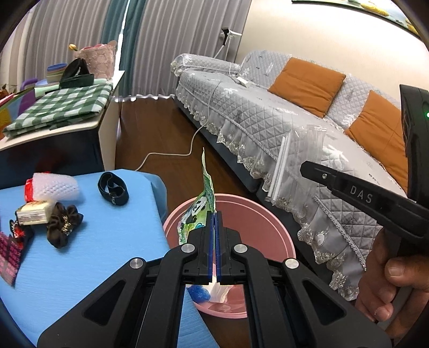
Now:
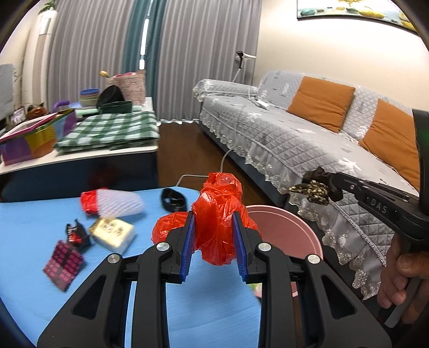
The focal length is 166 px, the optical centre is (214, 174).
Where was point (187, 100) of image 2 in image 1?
[165, 75]
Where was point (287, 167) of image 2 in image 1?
[262, 149]
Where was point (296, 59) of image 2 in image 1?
[284, 40]
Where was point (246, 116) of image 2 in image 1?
[221, 91]
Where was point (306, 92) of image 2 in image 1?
[291, 73]
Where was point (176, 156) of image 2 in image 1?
[146, 132]
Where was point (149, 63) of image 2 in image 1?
[128, 37]
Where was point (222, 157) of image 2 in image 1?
[193, 135]
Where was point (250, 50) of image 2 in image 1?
[237, 28]
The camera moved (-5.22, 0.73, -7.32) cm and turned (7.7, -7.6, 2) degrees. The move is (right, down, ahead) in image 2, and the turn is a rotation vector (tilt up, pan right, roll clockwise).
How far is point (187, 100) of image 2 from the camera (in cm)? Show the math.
Same point in image 1: (165, 75)
Lens distortion: too large to triangulate
Estimated depth ≈ 201.3 cm
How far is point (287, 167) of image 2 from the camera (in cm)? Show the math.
Same point in image 1: (262, 149)
Lens distortion: too large to triangulate
Estimated depth ≈ 64.9 cm
